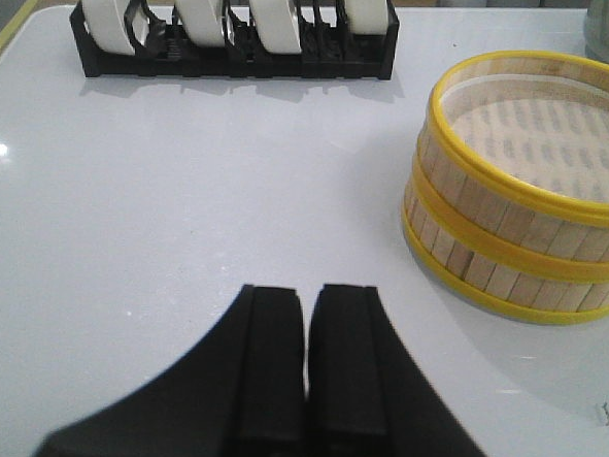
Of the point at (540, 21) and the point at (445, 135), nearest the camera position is the point at (445, 135).
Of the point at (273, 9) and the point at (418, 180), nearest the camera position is the point at (418, 180).
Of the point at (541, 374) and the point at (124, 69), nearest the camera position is the point at (541, 374).
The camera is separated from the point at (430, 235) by 43.3 centimeters.
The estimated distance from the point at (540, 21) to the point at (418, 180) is 56.1 centimeters.
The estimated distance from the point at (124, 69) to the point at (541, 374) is 58.1 centimeters.
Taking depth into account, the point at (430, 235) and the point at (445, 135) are 9.6 centimeters apart.
